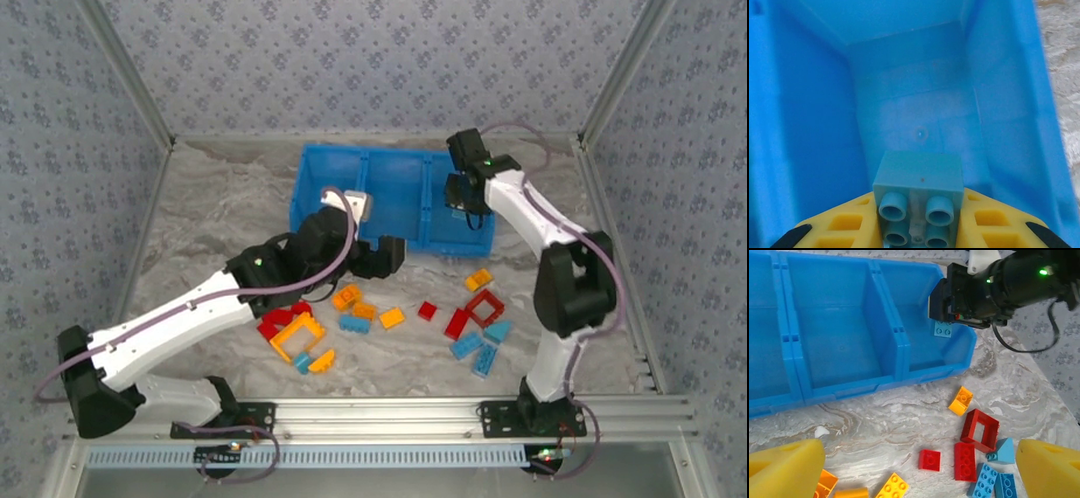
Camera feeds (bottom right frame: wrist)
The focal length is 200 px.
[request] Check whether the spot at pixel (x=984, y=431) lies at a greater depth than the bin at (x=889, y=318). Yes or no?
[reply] yes
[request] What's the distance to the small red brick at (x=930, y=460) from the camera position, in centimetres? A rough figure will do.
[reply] 34 cm
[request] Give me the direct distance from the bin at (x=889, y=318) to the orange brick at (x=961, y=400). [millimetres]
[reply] 215 mm
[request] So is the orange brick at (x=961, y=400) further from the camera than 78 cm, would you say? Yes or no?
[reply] no
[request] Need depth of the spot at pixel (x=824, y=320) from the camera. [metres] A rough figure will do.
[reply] 0.41 m
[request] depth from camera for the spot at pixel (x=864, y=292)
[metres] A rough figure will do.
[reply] 0.43 m
